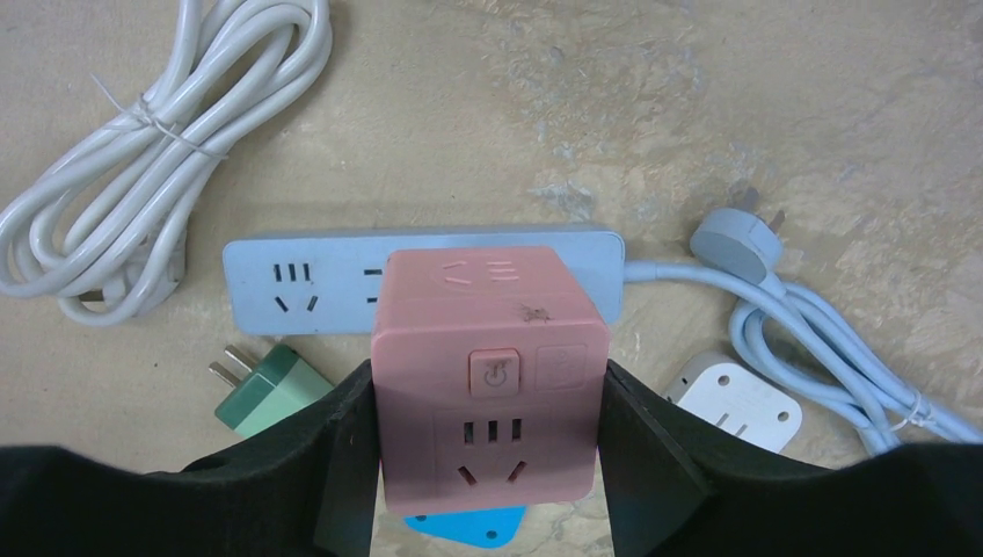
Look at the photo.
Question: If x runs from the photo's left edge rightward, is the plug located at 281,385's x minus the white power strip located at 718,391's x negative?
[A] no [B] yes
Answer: B

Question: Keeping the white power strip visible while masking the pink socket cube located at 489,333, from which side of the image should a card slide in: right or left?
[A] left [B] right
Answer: A

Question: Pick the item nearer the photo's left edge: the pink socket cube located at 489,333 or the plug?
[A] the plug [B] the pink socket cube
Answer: A

